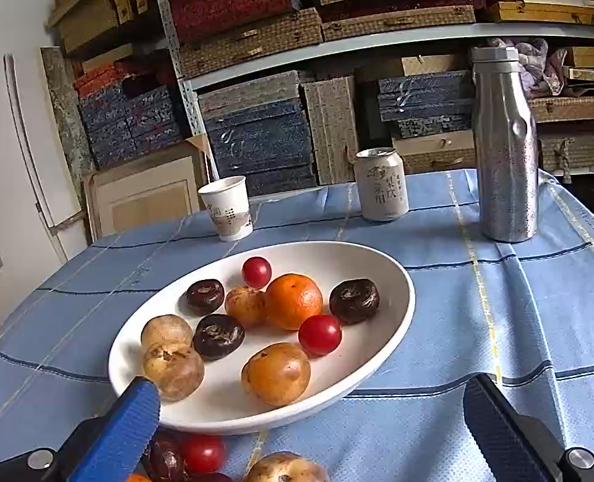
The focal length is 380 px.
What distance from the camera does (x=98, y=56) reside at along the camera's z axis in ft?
4.82

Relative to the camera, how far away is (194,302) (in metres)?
0.37

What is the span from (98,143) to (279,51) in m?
0.97

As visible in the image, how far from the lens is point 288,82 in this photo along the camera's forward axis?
4.298 ft

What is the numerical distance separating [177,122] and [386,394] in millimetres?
1492

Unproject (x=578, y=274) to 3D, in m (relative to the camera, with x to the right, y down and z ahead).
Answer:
(0.261, 0.025, 0.284)

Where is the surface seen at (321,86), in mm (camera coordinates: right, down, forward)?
(83, -559, 1298)

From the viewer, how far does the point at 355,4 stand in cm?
113.2

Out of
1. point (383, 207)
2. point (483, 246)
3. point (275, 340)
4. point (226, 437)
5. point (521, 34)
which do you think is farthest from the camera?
point (521, 34)

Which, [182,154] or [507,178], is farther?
[182,154]

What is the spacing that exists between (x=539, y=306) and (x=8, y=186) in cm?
167.7

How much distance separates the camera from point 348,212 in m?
0.56

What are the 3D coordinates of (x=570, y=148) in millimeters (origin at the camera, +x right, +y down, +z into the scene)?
(929, -341, 1036)

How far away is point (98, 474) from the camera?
67mm

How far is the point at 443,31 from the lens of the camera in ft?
3.54

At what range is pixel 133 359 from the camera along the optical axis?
294 mm

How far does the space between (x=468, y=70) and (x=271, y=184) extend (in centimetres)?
85.7

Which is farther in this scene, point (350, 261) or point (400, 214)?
point (400, 214)

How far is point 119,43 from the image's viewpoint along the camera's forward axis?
1517 mm

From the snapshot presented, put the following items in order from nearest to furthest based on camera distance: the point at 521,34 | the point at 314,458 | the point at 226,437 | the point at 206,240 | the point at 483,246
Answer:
1. the point at 314,458
2. the point at 226,437
3. the point at 483,246
4. the point at 206,240
5. the point at 521,34

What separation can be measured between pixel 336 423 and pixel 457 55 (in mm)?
1413

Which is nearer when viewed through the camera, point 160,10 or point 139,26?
point 160,10

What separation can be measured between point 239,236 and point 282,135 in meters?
0.91
